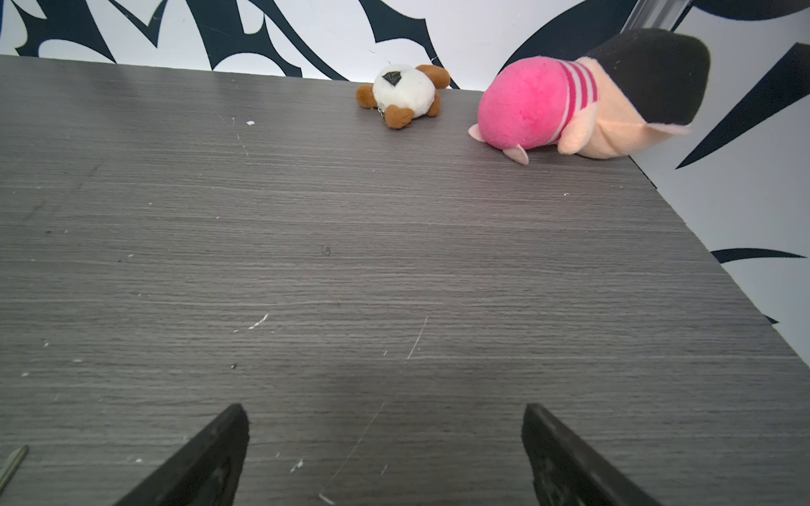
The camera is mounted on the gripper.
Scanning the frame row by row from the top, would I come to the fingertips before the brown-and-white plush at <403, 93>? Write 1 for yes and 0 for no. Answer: 0
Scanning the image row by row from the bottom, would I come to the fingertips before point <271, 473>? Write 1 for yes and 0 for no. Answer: 0
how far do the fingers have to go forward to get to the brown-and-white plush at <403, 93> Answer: 0.267m
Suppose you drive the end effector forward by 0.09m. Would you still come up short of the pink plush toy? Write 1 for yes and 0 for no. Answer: 1
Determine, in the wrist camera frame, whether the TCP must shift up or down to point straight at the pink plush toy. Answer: Up
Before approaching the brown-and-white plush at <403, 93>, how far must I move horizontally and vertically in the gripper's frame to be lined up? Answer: 0.021m right, then 0.096m up
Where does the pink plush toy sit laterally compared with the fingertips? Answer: 0.190m right
